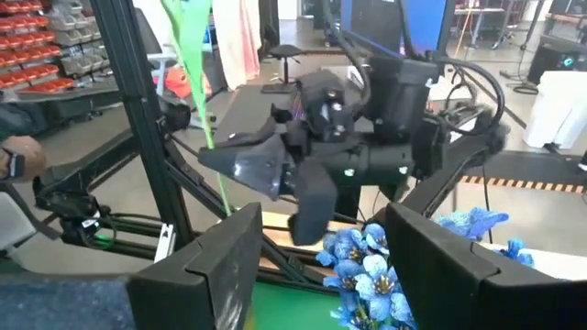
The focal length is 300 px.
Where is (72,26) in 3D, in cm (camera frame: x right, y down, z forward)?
(-230.5, -144.9, 298.8)

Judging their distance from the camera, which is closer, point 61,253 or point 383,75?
point 383,75

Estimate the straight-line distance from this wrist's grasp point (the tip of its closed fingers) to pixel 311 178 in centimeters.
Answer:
12.4

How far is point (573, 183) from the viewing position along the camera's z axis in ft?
6.97

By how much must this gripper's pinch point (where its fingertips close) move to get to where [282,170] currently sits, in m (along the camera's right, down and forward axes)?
(-0.025, -0.015, 0.164)

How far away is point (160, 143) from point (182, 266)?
38.1 cm

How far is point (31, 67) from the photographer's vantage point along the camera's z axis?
2780 millimetres

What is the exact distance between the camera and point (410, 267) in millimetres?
85

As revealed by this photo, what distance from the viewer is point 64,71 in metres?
3.09

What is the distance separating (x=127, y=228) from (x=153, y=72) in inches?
83.92

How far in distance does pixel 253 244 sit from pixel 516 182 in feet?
8.76

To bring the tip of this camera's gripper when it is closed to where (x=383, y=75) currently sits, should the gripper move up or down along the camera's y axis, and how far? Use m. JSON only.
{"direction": "up", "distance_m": 0.106}

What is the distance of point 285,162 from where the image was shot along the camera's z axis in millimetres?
271

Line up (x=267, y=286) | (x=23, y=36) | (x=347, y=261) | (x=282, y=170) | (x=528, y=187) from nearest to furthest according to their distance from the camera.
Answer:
(x=347, y=261) → (x=282, y=170) → (x=267, y=286) → (x=528, y=187) → (x=23, y=36)

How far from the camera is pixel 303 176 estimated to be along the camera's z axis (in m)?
0.24

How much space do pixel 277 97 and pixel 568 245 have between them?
74.58 inches

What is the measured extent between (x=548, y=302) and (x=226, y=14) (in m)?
3.83

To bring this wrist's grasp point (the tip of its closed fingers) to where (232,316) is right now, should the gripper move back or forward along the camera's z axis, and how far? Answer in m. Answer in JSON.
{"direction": "back", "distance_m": 0.037}

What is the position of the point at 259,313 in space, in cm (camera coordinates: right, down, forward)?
(-6.1, 23.6, 47.0)

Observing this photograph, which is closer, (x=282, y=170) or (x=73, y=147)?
(x=282, y=170)

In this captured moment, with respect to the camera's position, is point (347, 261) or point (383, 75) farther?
point (383, 75)

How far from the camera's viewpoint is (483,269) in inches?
2.38

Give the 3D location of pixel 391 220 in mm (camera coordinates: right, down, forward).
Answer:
(32, 18, 99)

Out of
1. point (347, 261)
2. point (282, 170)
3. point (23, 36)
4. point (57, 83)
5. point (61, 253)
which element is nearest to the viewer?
point (347, 261)

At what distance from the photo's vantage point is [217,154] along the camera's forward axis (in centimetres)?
27.2

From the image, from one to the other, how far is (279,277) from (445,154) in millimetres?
342

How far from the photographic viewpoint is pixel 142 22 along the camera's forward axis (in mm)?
2445
